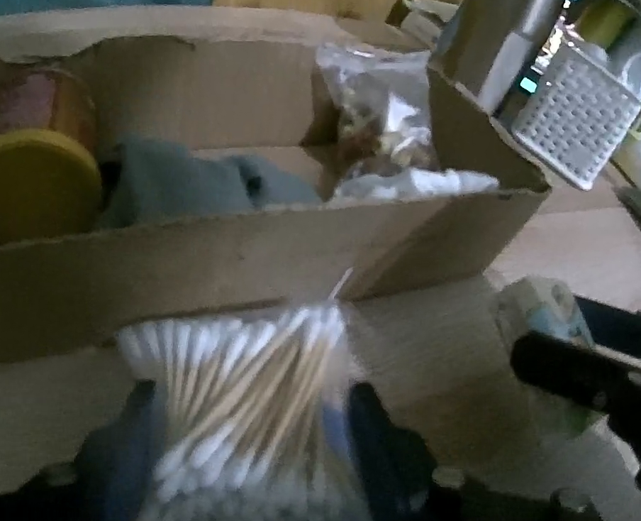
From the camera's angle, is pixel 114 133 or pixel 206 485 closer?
pixel 206 485

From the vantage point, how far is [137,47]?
0.171 m

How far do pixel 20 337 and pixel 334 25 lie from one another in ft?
1.556

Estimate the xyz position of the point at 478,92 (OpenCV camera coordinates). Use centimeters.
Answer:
(15.8, -16.2, 38.2)

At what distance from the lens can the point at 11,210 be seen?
13.2 cm

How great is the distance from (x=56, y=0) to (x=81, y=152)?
34.7 centimetres

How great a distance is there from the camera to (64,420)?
0.123 meters

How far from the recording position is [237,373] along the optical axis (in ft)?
0.368

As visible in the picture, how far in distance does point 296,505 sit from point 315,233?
0.260 feet

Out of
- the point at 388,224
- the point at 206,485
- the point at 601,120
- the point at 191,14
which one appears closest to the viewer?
the point at 206,485

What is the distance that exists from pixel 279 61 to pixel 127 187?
0.422 ft

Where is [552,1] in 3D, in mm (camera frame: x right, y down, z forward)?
(219, -231, 300)

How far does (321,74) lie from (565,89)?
0.825ft

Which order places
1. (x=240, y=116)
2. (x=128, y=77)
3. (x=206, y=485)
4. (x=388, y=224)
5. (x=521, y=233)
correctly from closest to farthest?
(x=206, y=485)
(x=388, y=224)
(x=128, y=77)
(x=240, y=116)
(x=521, y=233)

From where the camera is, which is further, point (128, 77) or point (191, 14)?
point (191, 14)

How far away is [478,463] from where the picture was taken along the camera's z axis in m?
0.165

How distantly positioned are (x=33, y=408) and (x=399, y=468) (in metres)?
0.123

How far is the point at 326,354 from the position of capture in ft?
0.414

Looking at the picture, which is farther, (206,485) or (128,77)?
(128,77)

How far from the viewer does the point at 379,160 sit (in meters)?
0.224

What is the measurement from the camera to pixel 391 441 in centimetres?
8.8

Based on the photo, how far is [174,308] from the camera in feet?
0.456

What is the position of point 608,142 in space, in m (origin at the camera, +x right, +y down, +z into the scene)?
(0.272, -0.111, 0.329)
